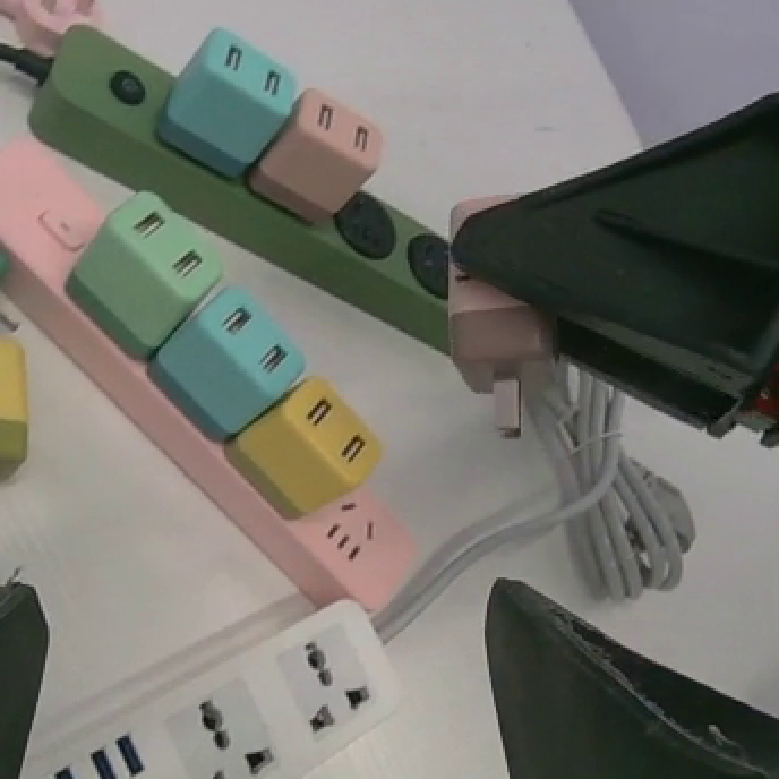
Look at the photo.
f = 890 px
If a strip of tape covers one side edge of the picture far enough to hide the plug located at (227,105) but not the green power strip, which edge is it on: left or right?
left
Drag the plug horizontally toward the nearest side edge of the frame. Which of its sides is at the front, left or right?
left
